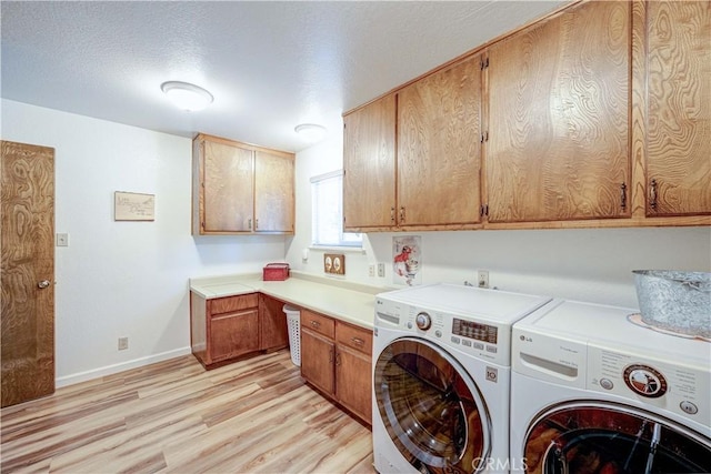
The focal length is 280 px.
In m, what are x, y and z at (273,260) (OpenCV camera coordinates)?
(-1.09, 0.31, 3.78)

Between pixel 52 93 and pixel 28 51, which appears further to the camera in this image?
pixel 52 93

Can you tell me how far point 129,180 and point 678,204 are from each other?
3.79 m

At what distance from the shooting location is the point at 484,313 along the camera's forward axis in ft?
4.02

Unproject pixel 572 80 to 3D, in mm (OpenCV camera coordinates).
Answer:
(940, -678, 1230)

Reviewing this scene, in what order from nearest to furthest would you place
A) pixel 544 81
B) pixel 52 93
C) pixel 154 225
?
pixel 544 81 → pixel 52 93 → pixel 154 225

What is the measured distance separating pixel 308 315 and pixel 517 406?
163 cm

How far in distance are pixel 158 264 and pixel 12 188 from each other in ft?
3.82

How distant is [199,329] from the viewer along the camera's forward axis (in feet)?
9.54

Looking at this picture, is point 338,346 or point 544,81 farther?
point 338,346

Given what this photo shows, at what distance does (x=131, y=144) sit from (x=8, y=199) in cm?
97

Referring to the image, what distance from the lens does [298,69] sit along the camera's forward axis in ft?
5.88

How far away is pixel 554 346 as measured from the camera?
0.96 metres

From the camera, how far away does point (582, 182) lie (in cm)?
122

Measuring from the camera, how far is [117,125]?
8.75 ft

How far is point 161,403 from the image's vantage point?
223 cm

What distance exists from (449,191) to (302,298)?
152 cm

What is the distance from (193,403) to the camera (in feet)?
7.31

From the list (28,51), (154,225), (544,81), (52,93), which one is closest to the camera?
(544,81)

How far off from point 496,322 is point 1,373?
346 cm

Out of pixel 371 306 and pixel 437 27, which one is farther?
pixel 371 306

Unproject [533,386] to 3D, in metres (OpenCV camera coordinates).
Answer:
(0.62, 0.53, 1.00)

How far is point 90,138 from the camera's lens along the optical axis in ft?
8.34
